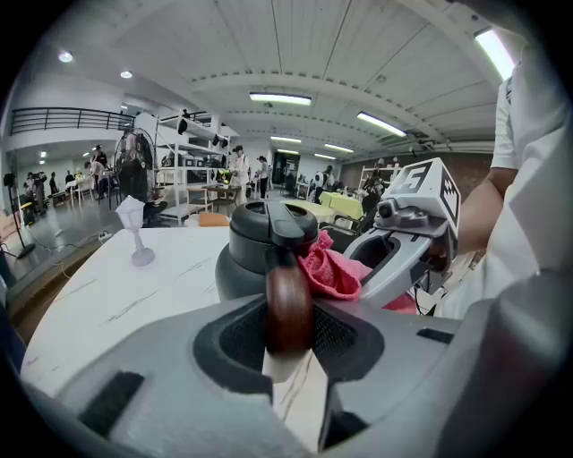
<question>Is the separation between the spot at pixel (290, 114) and the camera under 6000mm?</question>
<answer>Yes.</answer>
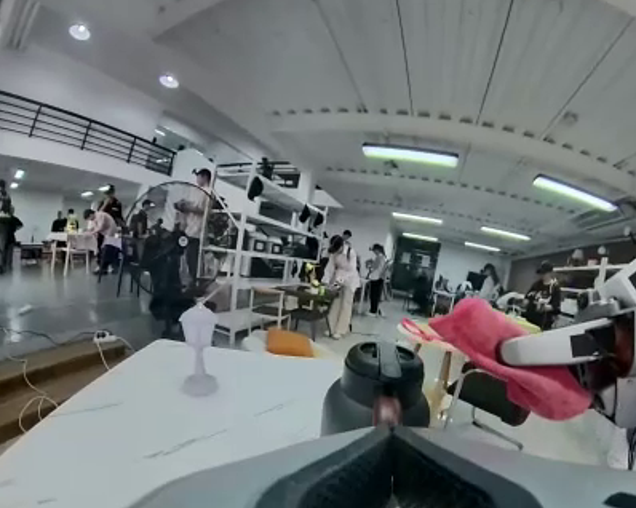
<question>Is the separation between the spot at pixel (481, 192) and the camera under 2000mm?</question>
<answer>No.</answer>
